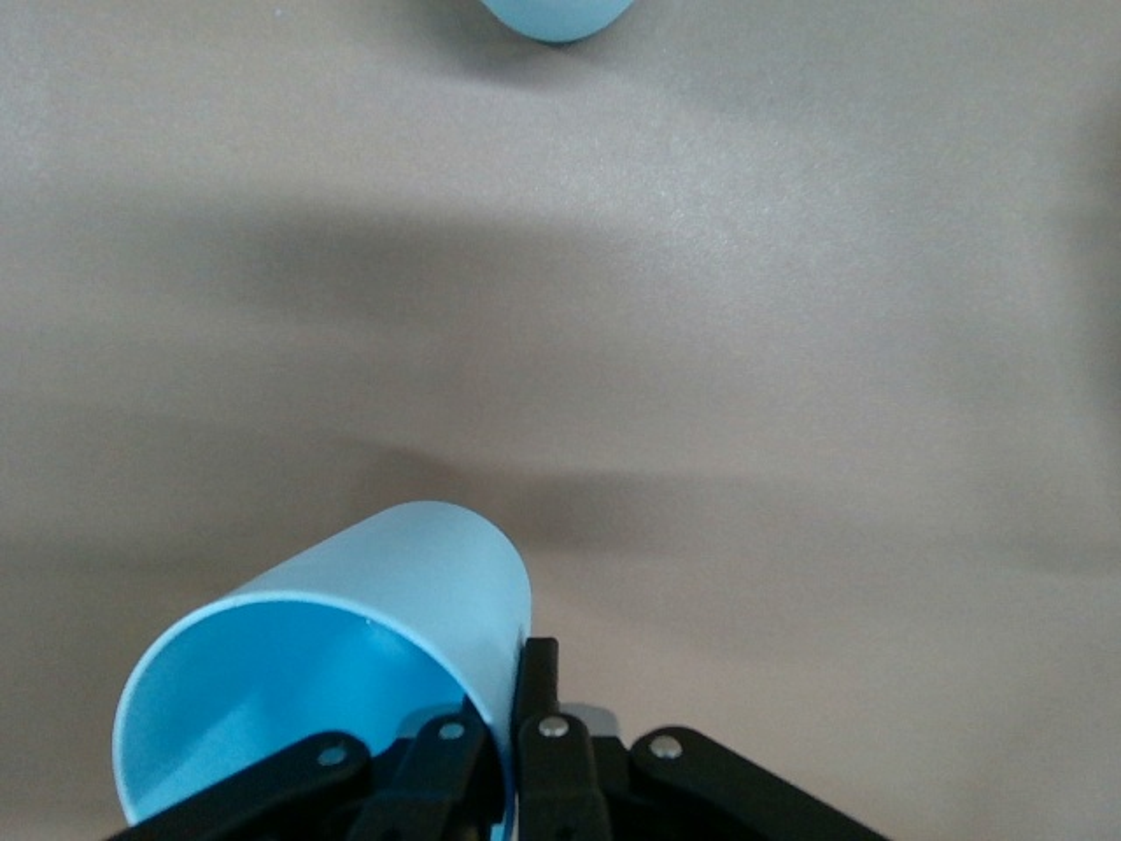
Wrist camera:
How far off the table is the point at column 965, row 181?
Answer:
0.0 cm
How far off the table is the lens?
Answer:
23.7 cm
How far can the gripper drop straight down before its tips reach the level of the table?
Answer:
9.7 cm
